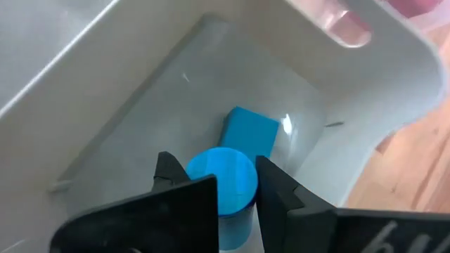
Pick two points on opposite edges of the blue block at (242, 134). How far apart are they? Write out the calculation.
True span ≈ 3.2 cm
Endpoints: (223, 127), (273, 145)
Span in pixels = √((273 − 223)² + (145 − 127)²) = 53 px
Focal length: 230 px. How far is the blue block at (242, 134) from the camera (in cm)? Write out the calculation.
Distance from the camera = focal length × true span / span in pixels = 230 × 3.2 / 53 = 13.9 cm
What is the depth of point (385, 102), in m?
0.129
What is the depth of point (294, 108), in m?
0.174
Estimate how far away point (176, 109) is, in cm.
16.1
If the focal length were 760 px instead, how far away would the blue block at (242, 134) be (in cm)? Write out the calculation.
Distance from the camera = focal length × true span / span in pixels = 760 × 3.2 / 53 = 45.9 cm
